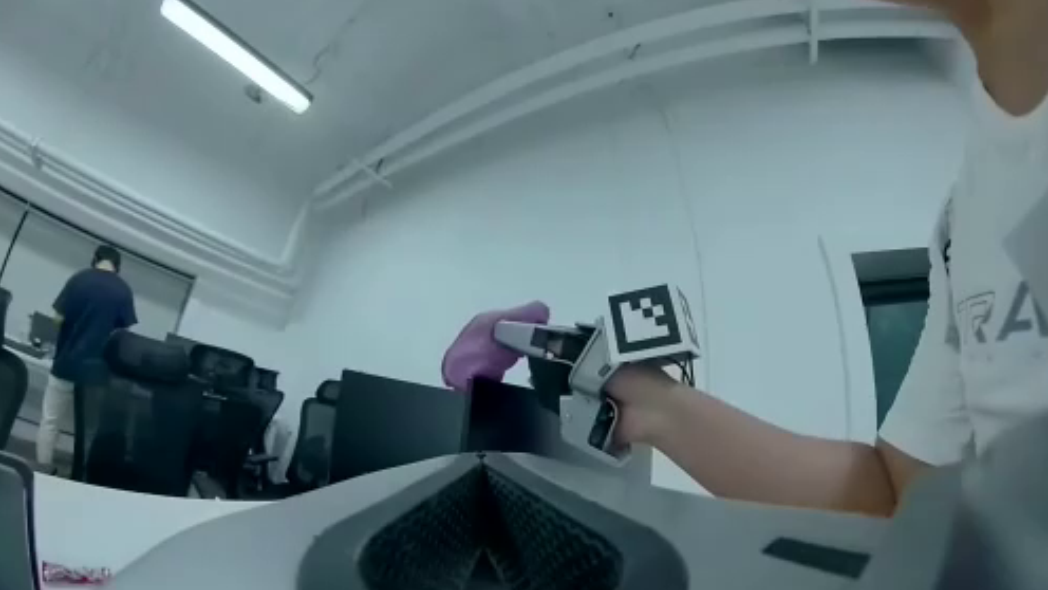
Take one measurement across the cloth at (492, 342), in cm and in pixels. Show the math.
True size ≈ 7.1 cm
Edge pixels: (468, 324), (517, 361)
Apparent size = √((517 - 468)² + (361 - 324)²) = 61 px
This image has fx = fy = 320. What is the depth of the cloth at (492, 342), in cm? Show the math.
Distance from the camera = focal length · true size / apparent size = 320 · 7.1 / 61 = 37.2 cm
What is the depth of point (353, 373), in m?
0.607
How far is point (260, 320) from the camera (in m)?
2.944
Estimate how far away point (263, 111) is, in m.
2.402
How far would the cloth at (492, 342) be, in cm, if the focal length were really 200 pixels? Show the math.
Distance from the camera = focal length · true size / apparent size = 200 · 7.1 / 61 = 23.3 cm
